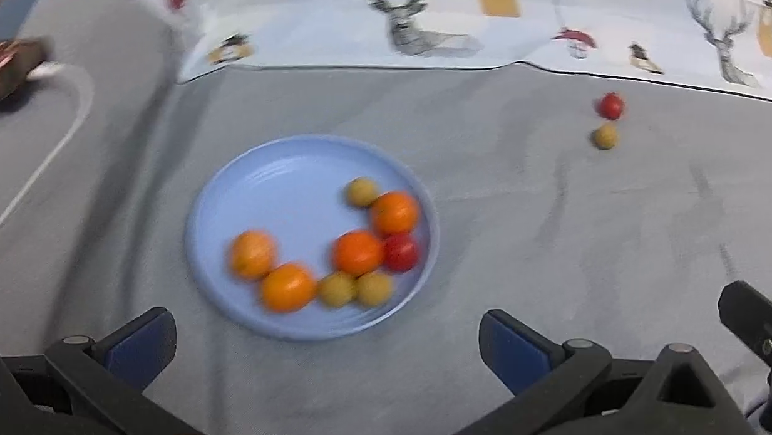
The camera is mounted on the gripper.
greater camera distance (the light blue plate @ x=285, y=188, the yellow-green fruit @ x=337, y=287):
light blue plate
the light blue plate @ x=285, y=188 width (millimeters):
199
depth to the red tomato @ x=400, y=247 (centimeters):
35
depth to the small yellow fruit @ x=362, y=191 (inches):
16
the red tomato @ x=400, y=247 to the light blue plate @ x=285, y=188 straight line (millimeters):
119
